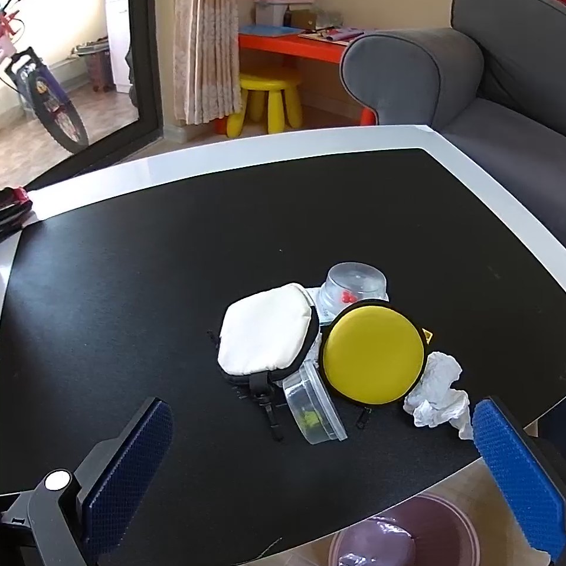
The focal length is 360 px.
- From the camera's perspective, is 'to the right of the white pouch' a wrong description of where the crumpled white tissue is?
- no
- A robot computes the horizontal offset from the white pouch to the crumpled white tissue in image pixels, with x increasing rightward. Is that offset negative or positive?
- positive
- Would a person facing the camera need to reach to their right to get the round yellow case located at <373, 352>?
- no
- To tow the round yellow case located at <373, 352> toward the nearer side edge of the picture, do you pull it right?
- yes
